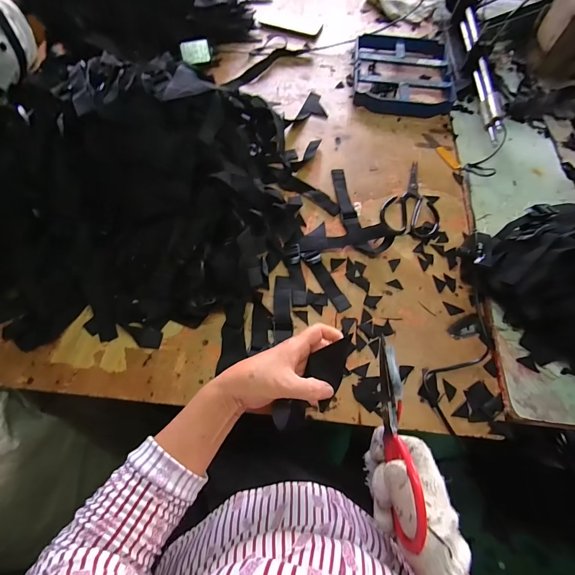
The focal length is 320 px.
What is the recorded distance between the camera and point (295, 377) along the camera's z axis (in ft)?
1.085

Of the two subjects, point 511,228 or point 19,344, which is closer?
point 19,344

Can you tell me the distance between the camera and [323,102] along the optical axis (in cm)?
72.0

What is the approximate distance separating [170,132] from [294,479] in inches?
19.82

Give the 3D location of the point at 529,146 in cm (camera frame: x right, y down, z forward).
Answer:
(51.1, -29.7, 67.3)

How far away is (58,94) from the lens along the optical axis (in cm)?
47.2

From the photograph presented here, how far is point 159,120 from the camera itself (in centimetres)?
44.8

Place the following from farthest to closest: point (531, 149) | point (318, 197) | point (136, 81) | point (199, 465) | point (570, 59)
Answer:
point (570, 59) > point (531, 149) > point (318, 197) > point (136, 81) > point (199, 465)

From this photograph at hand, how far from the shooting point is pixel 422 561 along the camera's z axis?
29.5 centimetres

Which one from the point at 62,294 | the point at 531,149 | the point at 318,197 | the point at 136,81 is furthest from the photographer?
the point at 531,149

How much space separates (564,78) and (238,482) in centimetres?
111.9

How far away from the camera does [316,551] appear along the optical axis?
28.9 centimetres

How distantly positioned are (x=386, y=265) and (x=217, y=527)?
1.454 feet

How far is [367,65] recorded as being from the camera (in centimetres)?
77.3

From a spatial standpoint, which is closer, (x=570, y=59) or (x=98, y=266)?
(x=98, y=266)

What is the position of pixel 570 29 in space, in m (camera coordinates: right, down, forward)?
(0.606, -0.554, 0.684)

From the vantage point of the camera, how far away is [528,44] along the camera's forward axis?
0.801 metres

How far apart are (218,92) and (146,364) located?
414mm

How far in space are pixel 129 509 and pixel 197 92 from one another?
510 mm

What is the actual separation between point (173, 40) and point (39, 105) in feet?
1.356

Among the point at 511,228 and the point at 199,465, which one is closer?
the point at 199,465

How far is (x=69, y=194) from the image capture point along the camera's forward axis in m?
0.489

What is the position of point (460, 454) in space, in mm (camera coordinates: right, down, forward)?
(546, 529, 1008)
